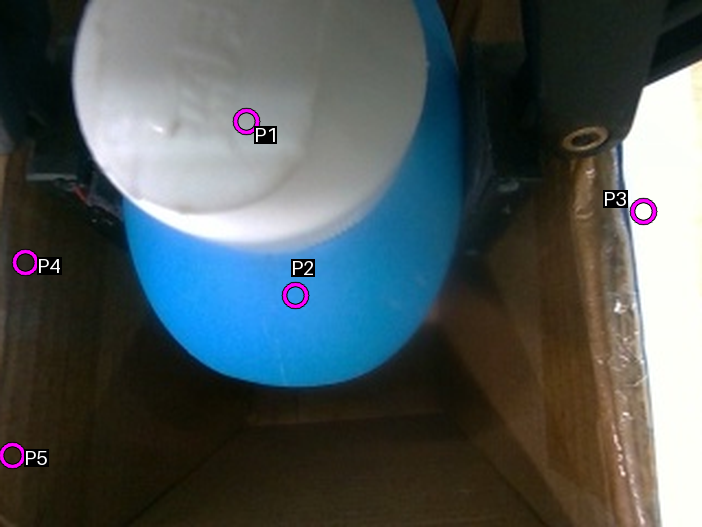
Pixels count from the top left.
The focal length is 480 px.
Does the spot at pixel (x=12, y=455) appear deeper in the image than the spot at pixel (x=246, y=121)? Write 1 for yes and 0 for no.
1

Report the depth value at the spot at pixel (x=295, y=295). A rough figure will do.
around 7 cm

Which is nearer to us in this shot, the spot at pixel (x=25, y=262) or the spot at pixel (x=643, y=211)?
the spot at pixel (x=25, y=262)

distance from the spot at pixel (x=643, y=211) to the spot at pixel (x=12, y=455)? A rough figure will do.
around 27 cm

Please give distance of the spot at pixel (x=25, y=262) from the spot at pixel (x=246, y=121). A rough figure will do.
around 5 cm

